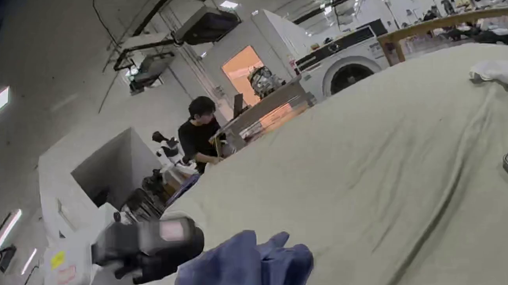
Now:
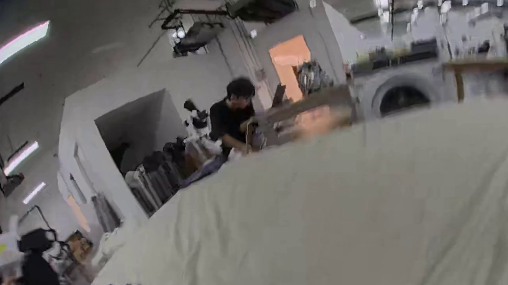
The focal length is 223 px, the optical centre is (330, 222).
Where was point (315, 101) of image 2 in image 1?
[272, 101]
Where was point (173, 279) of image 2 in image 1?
hidden
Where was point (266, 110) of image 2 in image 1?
[230, 121]
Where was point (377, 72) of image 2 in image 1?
[322, 59]
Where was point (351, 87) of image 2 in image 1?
[301, 80]
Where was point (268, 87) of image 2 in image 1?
[227, 101]
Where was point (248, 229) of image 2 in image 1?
[226, 205]
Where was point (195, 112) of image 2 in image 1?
[165, 142]
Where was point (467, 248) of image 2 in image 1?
[386, 151]
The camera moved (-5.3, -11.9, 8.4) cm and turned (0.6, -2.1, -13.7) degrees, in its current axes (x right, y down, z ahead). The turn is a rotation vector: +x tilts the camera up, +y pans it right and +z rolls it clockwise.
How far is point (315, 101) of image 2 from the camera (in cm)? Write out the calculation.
Same point in image 1: (272, 101)
Lens distortion: too large to triangulate
Depth by eye ≈ 149.3 cm
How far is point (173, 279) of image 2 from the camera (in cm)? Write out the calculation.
Same point in image 1: hidden, so can't triangulate
Depth by eye ≈ 42.6 cm
